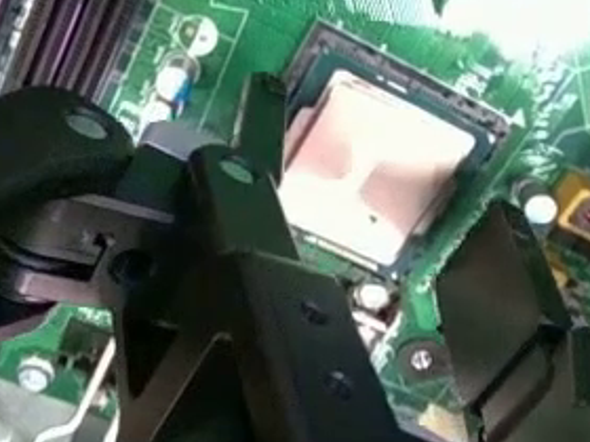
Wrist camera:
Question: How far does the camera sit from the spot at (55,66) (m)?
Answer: 0.151 m

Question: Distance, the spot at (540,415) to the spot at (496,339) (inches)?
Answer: 0.8 in

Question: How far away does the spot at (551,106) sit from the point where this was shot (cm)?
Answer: 16.0 cm

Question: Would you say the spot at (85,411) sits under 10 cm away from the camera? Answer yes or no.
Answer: no

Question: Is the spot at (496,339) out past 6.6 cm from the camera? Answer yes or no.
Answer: yes

